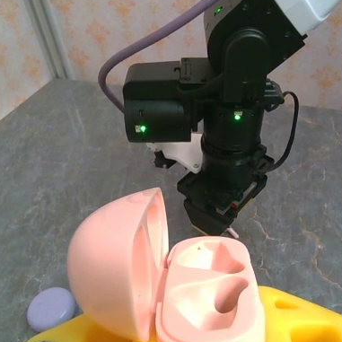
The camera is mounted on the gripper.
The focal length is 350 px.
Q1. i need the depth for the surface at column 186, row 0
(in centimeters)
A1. 67.9 centimeters

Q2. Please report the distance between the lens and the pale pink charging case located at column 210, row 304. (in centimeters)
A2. 7.3 centimeters

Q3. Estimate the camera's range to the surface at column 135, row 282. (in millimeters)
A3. 58 millimeters

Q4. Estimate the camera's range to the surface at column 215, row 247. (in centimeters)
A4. 9.2 centimeters

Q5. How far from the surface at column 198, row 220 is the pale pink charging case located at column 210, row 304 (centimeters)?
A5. 33.5 centimeters

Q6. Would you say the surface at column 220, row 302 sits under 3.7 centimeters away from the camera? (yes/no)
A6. no

